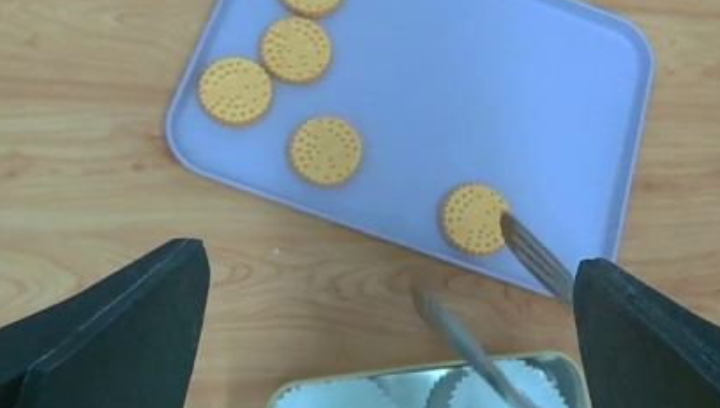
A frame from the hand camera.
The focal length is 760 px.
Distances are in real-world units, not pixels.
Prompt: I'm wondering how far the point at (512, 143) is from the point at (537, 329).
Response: Approximately 5.0 in.

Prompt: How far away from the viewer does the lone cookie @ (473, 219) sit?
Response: Roughly 19.6 in from the viewpoint.

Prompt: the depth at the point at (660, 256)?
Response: Looks like 20.6 in.

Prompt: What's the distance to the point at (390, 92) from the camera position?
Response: Looks like 20.6 in.

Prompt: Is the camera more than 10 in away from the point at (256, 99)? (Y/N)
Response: Y

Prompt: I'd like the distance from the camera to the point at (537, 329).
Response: Estimated at 19.6 in.

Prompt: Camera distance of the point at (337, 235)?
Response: That's 19.5 in.

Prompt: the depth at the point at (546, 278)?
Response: It's about 19.6 in away.

